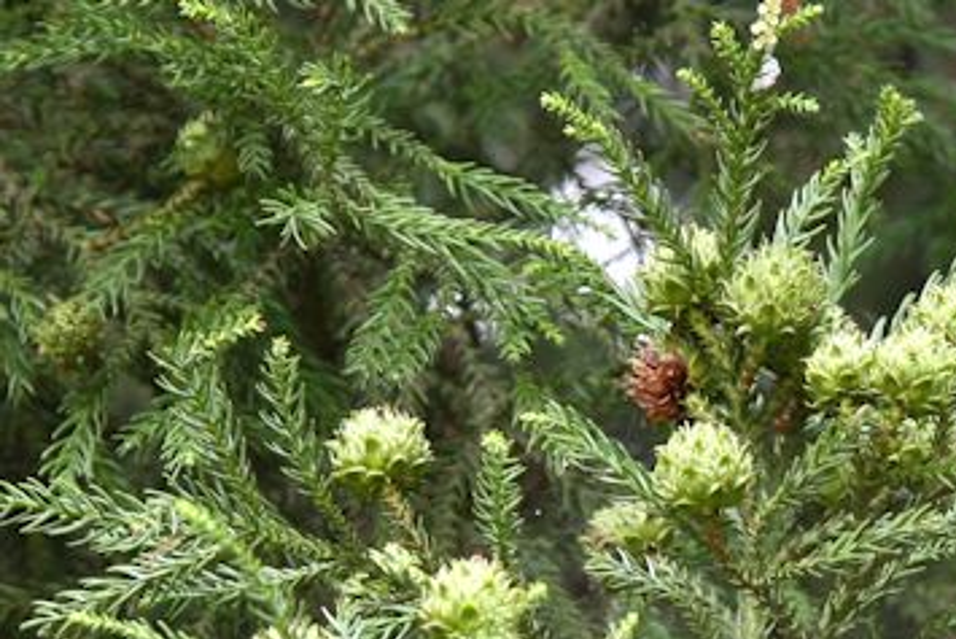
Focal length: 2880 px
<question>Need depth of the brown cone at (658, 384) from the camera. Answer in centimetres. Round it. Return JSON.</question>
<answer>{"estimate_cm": 62}</answer>
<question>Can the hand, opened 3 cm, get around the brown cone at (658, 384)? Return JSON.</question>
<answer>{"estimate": true}</answer>
